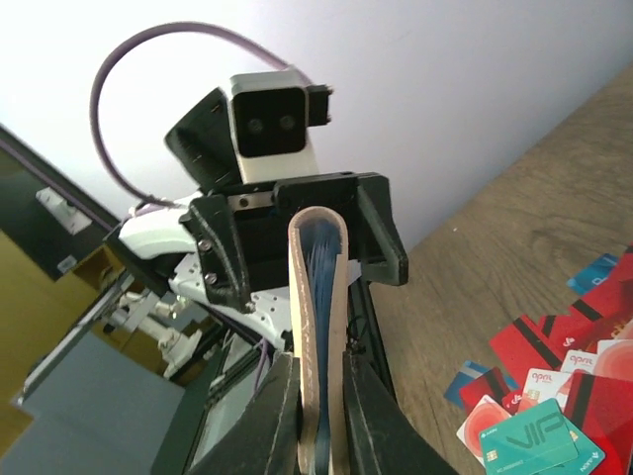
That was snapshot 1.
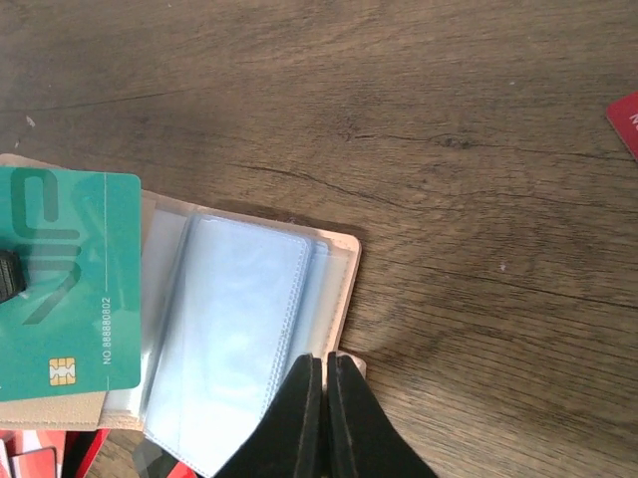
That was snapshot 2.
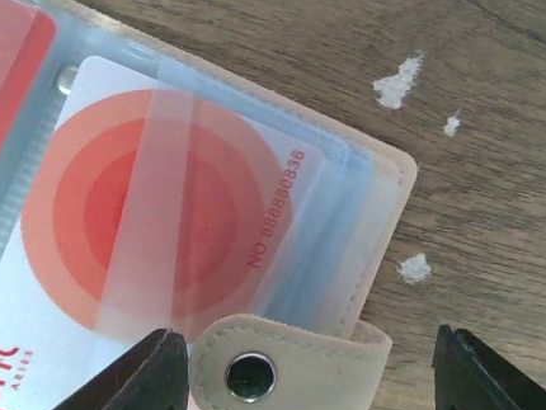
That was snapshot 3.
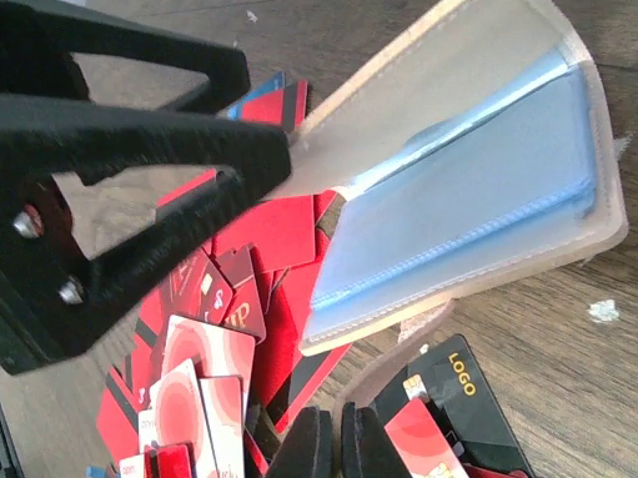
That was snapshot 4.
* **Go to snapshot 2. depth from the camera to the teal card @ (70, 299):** 14 centimetres
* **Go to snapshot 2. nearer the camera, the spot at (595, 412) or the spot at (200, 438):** the spot at (595, 412)
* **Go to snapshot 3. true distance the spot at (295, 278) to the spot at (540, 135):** 7 centimetres
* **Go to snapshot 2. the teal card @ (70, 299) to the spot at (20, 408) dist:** 5 centimetres
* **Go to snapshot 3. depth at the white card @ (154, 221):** 10 centimetres
